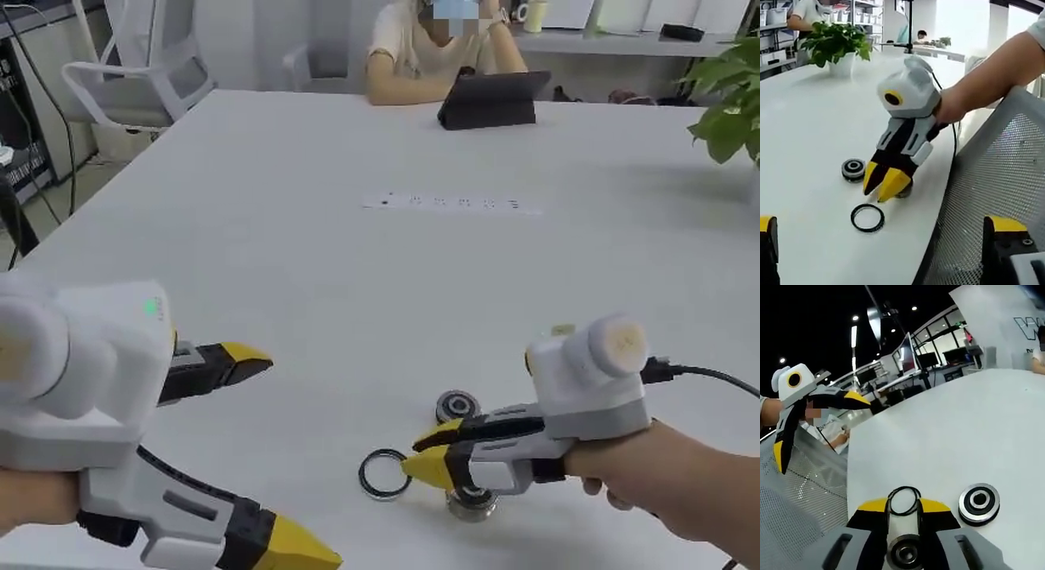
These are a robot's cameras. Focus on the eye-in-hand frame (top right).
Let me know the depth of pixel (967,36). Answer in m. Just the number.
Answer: 4.270
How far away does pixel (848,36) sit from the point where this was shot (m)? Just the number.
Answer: 0.717
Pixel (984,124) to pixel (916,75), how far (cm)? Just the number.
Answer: 17.6
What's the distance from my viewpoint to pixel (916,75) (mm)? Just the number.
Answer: 222
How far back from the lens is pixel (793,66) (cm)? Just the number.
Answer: 227.6
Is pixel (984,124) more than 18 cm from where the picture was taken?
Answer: Yes.
